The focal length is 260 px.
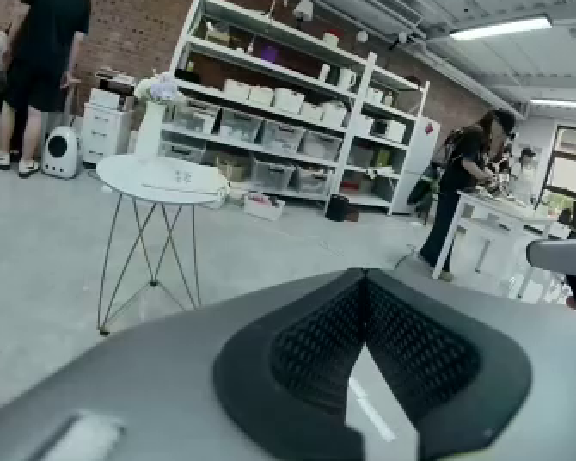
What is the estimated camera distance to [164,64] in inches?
97.41

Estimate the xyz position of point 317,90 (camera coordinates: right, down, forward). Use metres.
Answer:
(0.289, -1.646, 2.786)

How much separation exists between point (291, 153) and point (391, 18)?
6.741ft

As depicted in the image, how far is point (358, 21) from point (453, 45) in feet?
5.273

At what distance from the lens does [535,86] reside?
2414 mm

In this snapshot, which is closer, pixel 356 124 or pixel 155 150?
pixel 155 150

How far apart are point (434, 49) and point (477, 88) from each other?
1.161 metres

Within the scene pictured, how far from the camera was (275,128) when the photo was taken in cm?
245.1

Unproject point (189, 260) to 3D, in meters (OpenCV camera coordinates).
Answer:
(-0.594, 0.196, 1.678)

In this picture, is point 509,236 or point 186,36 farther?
point 186,36

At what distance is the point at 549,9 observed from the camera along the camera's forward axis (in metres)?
0.987

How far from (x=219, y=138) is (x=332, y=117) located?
1.200 m

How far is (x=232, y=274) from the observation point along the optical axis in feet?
5.474

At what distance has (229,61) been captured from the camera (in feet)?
8.156

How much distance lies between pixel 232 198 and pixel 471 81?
4020mm

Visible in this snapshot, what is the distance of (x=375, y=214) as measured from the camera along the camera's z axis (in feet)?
11.010

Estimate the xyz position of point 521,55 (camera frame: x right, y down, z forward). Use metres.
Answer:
(3.181, -2.243, 2.059)

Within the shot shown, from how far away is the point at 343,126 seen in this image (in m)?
2.763

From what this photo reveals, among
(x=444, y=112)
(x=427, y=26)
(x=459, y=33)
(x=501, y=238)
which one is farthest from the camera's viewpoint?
(x=444, y=112)

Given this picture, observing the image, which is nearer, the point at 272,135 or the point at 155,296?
the point at 155,296

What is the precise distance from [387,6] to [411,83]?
1.007 meters

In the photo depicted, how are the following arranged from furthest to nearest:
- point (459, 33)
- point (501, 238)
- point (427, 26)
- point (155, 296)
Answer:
point (427, 26)
point (459, 33)
point (501, 238)
point (155, 296)

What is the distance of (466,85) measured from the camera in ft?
10.683
